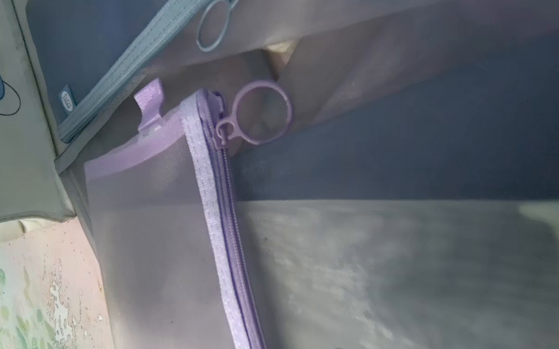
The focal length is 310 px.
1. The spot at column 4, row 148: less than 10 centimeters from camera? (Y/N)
N
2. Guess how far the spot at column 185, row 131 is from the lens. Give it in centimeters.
~13.1 centimeters
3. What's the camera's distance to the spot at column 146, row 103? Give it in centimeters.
~15.8 centimeters
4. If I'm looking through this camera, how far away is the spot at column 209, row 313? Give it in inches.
~5.6 inches
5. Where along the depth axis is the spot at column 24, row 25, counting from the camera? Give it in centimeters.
~25.8 centimeters
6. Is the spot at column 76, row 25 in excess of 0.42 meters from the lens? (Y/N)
N
